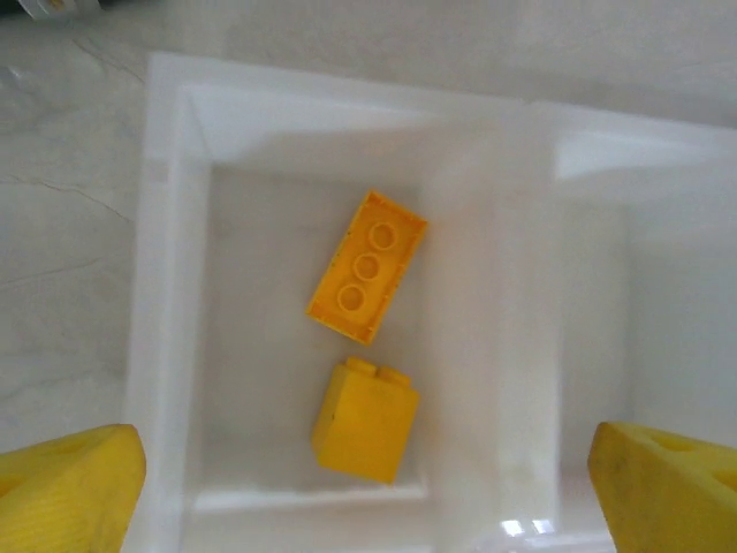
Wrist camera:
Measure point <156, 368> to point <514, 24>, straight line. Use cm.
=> 24.6 cm or so.
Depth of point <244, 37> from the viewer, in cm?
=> The depth is 21.3 cm.
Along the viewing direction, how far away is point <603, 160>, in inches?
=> About 7.1 in.
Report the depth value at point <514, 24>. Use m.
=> Depth: 0.244 m.
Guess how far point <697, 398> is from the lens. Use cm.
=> 20.8 cm or so.
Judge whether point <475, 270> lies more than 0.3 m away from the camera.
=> no
